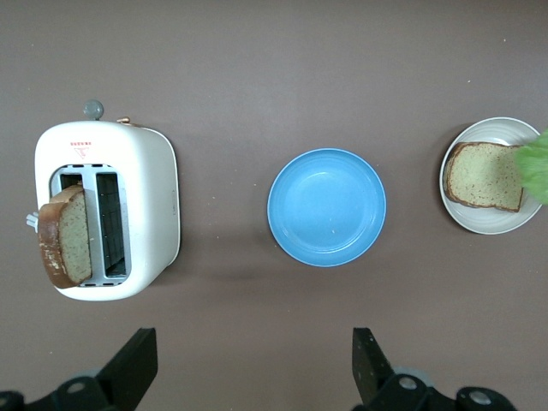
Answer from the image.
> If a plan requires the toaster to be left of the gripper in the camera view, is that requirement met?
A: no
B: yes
B
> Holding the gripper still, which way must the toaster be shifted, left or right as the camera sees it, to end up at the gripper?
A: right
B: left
A
